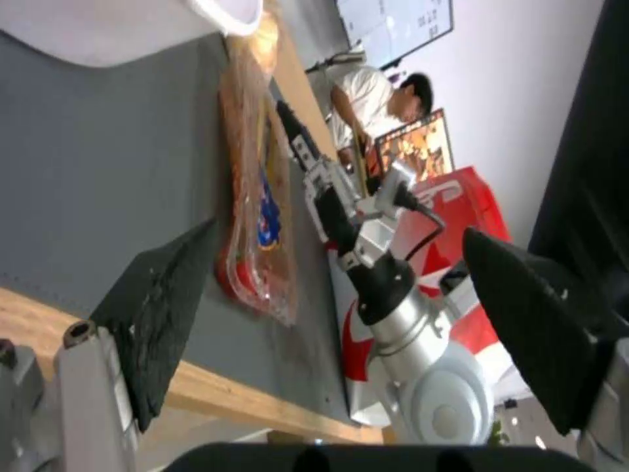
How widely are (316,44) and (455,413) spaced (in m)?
3.33

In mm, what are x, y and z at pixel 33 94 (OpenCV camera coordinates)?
(-135, -52, 151)

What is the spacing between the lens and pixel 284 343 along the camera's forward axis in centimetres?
31.5

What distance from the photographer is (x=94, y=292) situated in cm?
15.8

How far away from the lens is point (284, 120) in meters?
0.33

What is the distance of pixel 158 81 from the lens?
242mm

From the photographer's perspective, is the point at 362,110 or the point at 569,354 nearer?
the point at 569,354

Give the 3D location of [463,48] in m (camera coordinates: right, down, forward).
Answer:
(1.473, -1.407, 3.115)

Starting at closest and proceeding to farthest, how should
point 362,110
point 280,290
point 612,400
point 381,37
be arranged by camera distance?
1. point 612,400
2. point 280,290
3. point 362,110
4. point 381,37

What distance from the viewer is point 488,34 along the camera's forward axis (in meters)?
3.03

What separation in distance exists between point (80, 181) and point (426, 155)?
5.441 ft

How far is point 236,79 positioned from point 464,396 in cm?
31.2

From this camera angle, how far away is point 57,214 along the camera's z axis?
0.491 ft

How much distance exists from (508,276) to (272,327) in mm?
231

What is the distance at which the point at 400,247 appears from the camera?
1.592 feet

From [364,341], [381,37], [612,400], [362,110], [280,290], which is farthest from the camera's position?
[381,37]

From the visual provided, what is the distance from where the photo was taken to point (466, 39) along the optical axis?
3.07 metres

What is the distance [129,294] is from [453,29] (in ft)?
11.76

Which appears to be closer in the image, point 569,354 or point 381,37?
point 569,354

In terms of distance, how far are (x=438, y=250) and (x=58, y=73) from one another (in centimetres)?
41.8

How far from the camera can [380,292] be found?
11.71 inches

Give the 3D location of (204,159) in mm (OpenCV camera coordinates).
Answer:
(-95, -52, 279)

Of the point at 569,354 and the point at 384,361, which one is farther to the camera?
the point at 384,361
